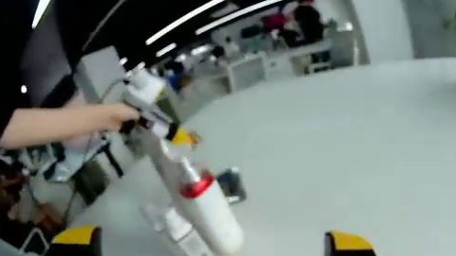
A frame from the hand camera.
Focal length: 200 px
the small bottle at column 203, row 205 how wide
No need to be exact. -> 5 centimeters.
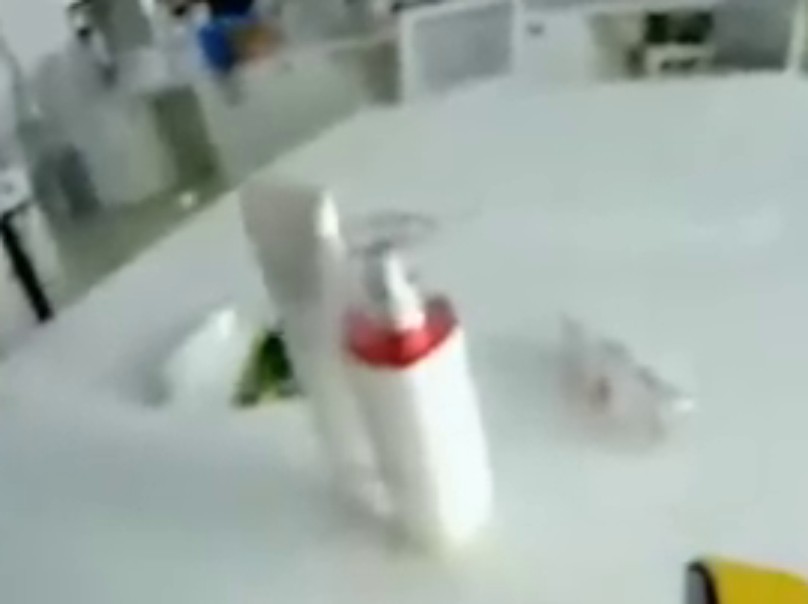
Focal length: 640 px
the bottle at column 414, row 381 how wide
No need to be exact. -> 5 centimeters.
